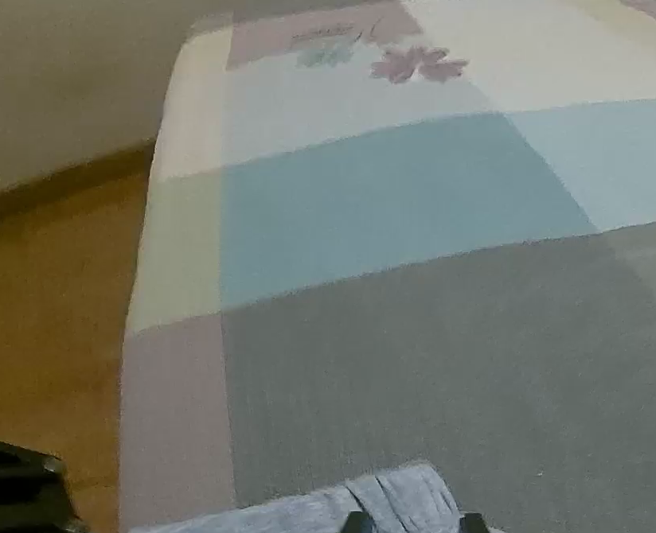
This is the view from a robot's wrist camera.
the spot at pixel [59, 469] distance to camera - 19.9 cm.
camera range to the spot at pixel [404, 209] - 39.0 cm.
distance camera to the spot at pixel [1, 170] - 143.7 cm.
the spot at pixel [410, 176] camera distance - 42.0 cm.
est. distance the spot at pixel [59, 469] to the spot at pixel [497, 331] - 21.6 cm.
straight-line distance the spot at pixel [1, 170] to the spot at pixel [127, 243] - 49.0 cm.
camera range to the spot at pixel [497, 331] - 29.4 cm.
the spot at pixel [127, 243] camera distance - 134.1 cm.
